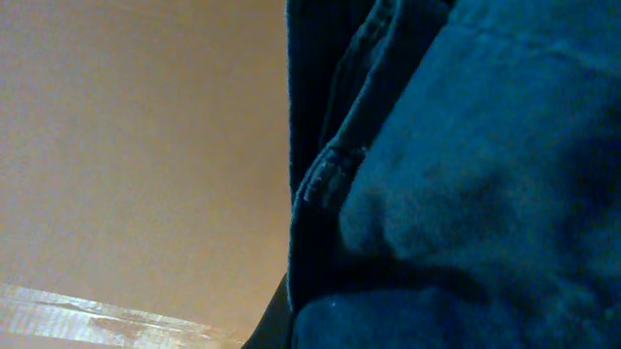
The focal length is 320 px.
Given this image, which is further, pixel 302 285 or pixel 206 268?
pixel 206 268

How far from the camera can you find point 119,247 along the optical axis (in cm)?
34.1

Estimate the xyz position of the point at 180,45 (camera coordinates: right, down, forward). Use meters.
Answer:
(-0.142, -0.140, 0.337)

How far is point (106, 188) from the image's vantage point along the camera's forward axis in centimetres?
32.9

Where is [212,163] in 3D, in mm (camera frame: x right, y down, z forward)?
(-116, -14, 364)

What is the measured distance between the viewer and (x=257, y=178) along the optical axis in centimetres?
38.6

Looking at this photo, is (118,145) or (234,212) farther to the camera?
(234,212)

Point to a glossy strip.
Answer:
(78,315)

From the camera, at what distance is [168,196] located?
0.35m

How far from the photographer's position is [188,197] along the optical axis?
35.9 centimetres

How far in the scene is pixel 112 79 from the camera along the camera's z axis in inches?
12.55

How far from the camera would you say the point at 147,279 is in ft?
1.16

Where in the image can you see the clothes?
[466,174]

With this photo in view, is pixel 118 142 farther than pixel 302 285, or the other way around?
pixel 118 142

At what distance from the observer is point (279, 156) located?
0.39m

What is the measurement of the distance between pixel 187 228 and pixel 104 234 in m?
0.08

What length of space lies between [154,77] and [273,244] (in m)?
0.24

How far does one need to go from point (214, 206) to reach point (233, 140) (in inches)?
3.22

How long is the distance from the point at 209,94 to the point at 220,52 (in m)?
0.05
